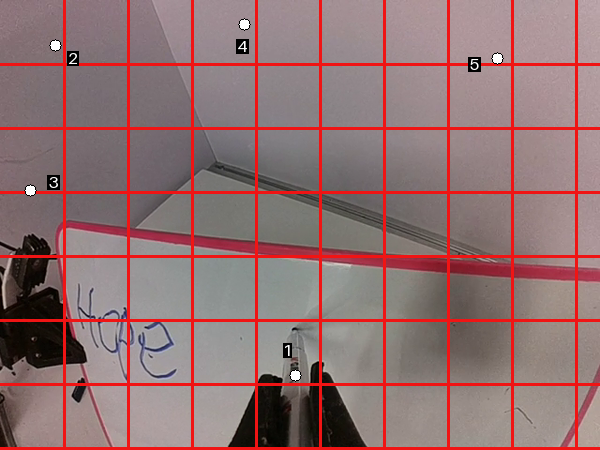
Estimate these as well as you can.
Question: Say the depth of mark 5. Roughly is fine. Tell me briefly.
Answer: Depth: 10 inches.

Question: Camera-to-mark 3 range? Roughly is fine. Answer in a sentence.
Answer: I'd estimate 18 inches.

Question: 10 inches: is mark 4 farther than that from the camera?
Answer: Yep.

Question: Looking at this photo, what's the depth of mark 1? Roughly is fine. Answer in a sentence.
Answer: The depth is 3 inches.

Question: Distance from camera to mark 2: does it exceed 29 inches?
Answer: Nope.

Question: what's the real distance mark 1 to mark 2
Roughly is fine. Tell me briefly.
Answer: Approximately 25 inches.

